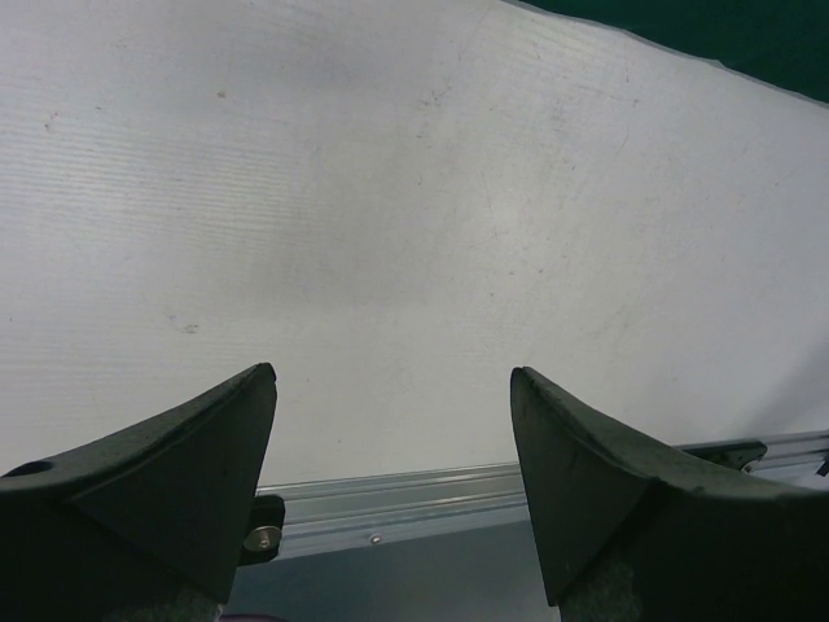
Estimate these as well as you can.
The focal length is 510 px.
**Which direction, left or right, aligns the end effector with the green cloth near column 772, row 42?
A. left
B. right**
B

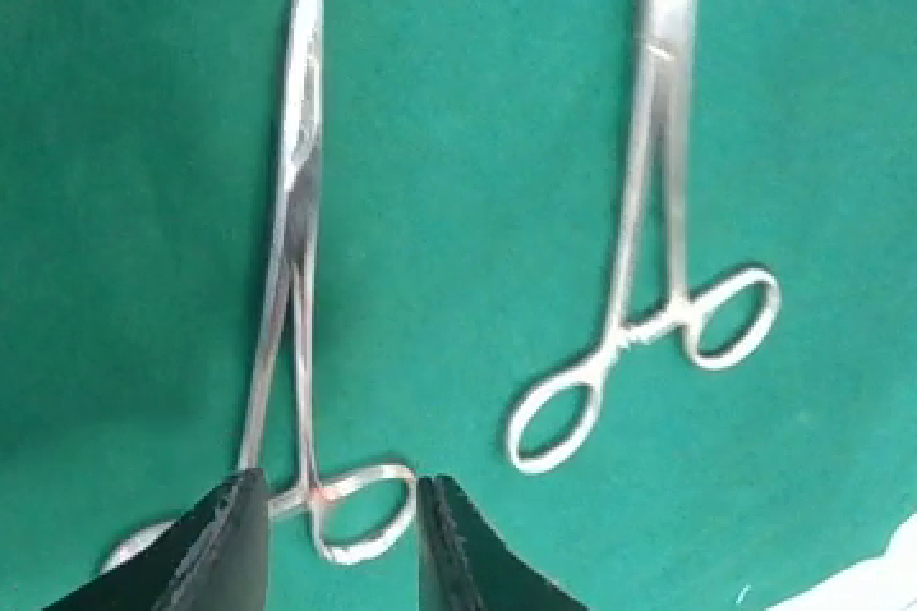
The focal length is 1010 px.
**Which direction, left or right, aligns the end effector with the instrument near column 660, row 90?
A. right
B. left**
A

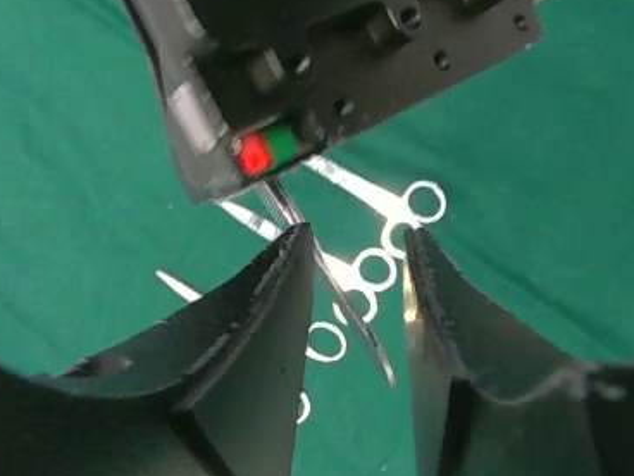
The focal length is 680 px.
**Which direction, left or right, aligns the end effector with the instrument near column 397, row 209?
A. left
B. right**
B

